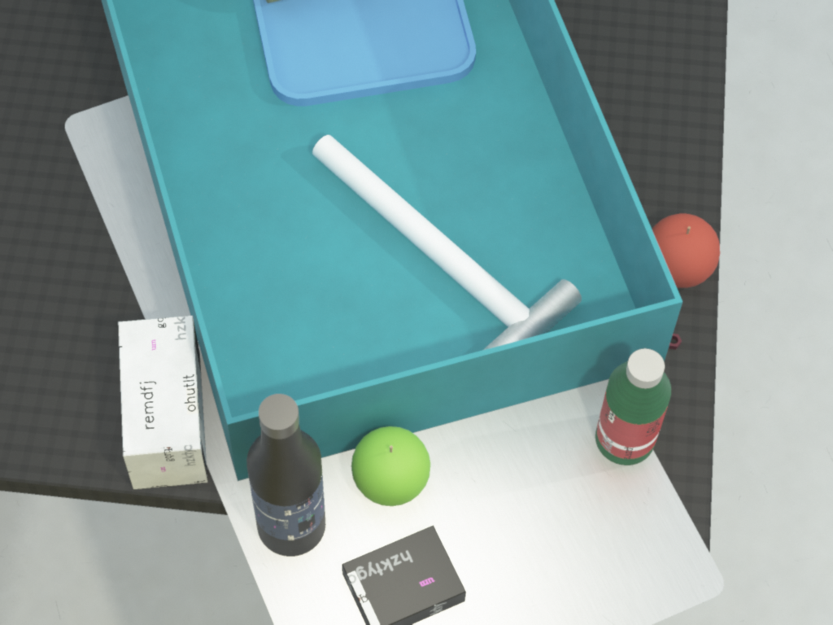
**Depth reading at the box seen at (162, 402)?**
That's 1.55 metres.

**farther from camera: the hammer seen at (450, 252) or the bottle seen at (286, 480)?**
The hammer lies farther out.

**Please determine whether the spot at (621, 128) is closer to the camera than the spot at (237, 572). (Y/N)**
Y.

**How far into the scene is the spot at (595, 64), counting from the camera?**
About 1.82 metres.

